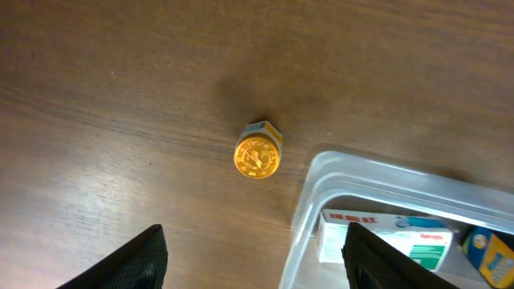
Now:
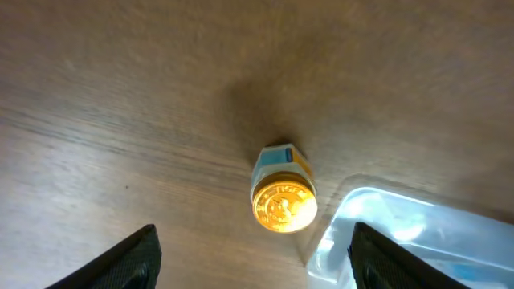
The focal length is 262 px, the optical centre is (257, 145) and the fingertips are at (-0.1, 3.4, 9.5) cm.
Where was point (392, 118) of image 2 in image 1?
[340, 97]
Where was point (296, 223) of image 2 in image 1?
[266, 170]
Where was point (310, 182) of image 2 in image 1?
[276, 142]
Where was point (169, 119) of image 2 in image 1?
[179, 108]
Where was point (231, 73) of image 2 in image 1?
[220, 71]
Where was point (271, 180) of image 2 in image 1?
[246, 138]
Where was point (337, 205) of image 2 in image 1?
[307, 170]
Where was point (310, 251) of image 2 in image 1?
[292, 213]
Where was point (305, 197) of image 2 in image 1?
[270, 149]
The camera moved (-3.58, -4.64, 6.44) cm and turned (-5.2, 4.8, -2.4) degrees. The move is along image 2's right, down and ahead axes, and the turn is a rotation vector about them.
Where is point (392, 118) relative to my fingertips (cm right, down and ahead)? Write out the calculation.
Match in image 1: (340, 97)
Lens distortion: small
Without the rotation = (340, 97) rotated by (5.2, -4.8, 2.4) degrees = (320, 76)
Parallax in x = 320 − 392 = -72 px
Pixels from centre = 320 − 257 = 63 px
Depth = (focal length × move right − pixels from centre × move ahead) / parallax = (262 × (-3.58) − 63 × 6.44) / (-72) = (-937.96 − 405.72) / (-72) = -1343.68 / (-72) = 18.7 cm
Right of the camera = (x − centre x) × depth / focal length = (392 − 257) × 18.7 / 262 = 9.6 cm
Down from the camera = (y − centre y) × depth / focal length = (118 − 145) × 18.7 / 262 = -1.9 cm
Offset = (right, down, depth) − fingertips = (9.6, -1.9, 18.7) − (-0.1, 3.4, 9.5) = (9.7, -5.3, 9.2) cm
Is that point where the fingertips would close? no
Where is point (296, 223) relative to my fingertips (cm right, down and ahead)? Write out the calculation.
Match in image 1: (266, 170)
Lens distortion: small
Without the rotation = (266, 170) rotated by (5.2, -4.8, 2.4) degrees = (243, 146)
Parallax in y = 146 − 223 = -77 px
Pixels from centre = 146 − 145 = 1 px
Depth = (focal length × move down − pixels from centre × move ahead) / parallax = (262 × (-4.64) − 1 × 6.44) / (-77) = (-1215.68 − 6.44) / (-77) = -1222.12 / (-77) = 15.9 cm
Right of the camera = (x − centre x) × depth / focal length = (296 − 257) × 15.9 / 262 = 2.4 cm
Down from the camera = (y − centre y) × depth / focal length = (223 − 145) × 15.9 / 262 = 4.7 cm
Offset = (right, down, depth) − fingertips = (2.4, 4.7, 15.9) − (-0.1, 3.4, 9.5) = (2.5, 1.3, 6.4) cm
Is that point where the fingertips would close? no
